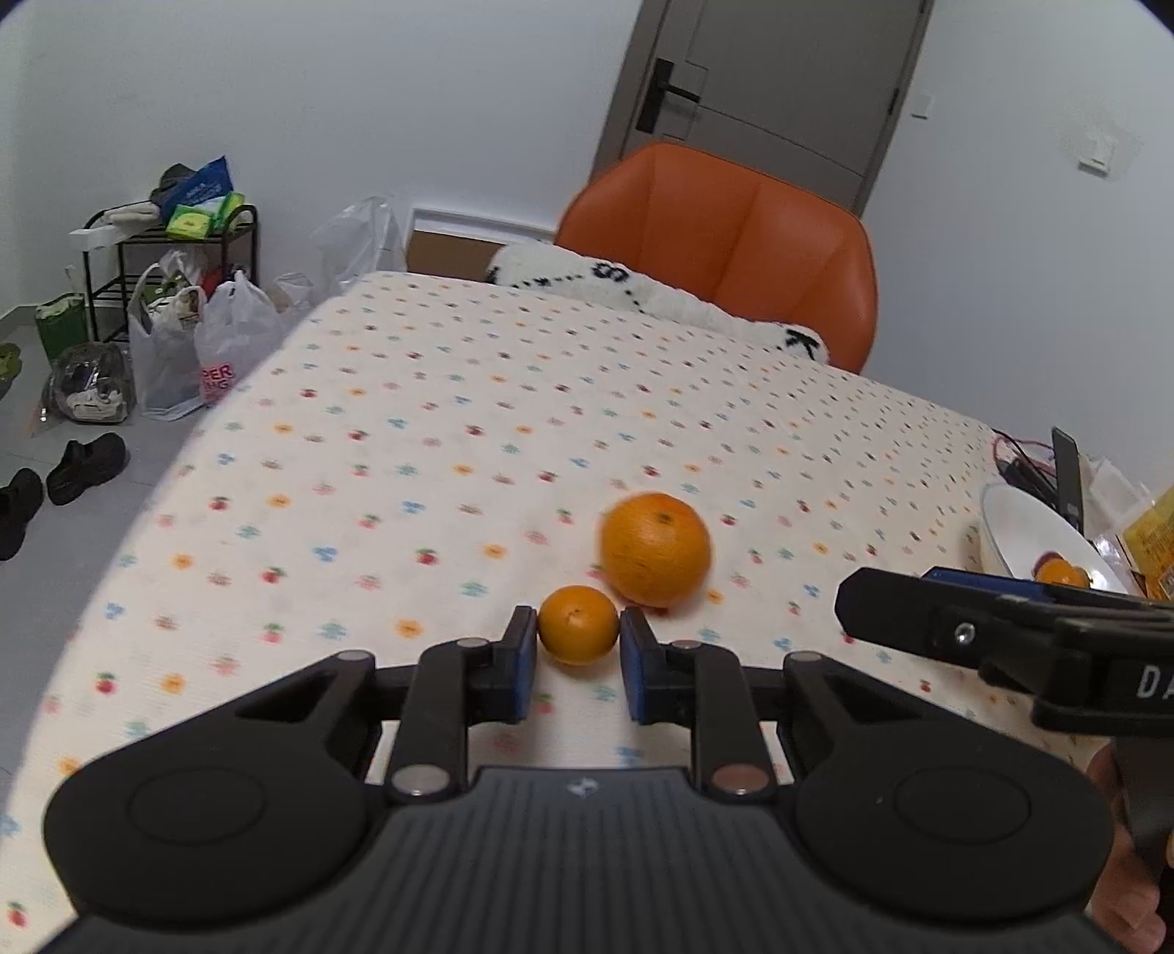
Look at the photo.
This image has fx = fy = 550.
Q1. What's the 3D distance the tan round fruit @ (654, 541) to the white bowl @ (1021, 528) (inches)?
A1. Roughly 12.4 inches

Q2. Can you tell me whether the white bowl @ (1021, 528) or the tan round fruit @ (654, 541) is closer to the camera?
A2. The tan round fruit

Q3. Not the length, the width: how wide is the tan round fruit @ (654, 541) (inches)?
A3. Roughly 1.6 inches

